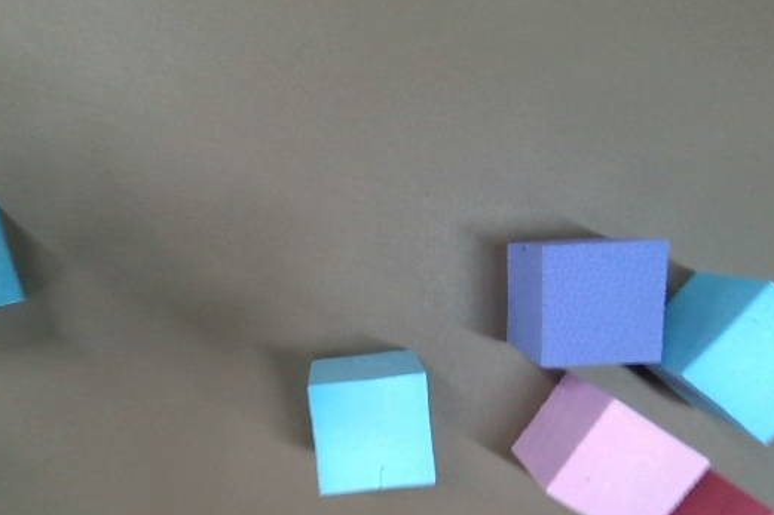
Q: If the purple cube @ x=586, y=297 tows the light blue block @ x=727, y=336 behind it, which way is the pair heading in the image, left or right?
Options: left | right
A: left
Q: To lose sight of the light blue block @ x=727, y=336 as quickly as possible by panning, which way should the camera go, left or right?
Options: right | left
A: left
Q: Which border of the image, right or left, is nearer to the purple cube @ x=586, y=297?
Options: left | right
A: right
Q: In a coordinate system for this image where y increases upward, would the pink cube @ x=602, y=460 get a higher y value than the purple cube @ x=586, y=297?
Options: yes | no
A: no
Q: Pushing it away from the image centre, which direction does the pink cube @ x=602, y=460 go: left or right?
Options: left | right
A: right
